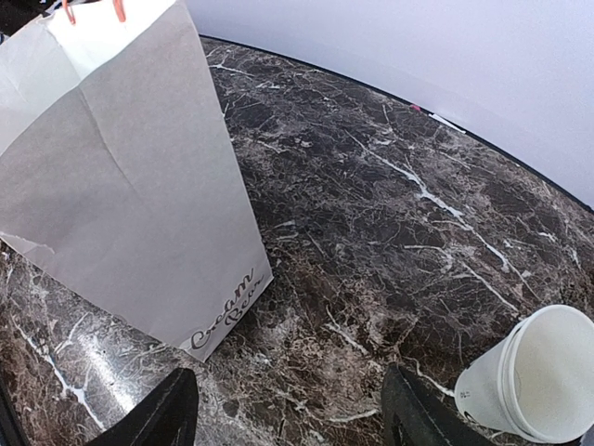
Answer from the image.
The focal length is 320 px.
Q: Estimate the camera's range to the open white cup at pixel [543, 372].
1: 5.2 inches 2: 1.5 inches 3: 3.4 inches 4: 2.3 inches
A: 1
Q: How much further from the camera does the spot at [432, 147] appear to be than the spot at [208, 344]?
1: 7.9 inches 2: 5.3 inches 3: 11.6 inches 4: 17.0 inches
A: 2
Q: Which one's nearer, the spot at [64, 120] or the spot at [29, 286]?
1: the spot at [29, 286] 2: the spot at [64, 120]
A: 2
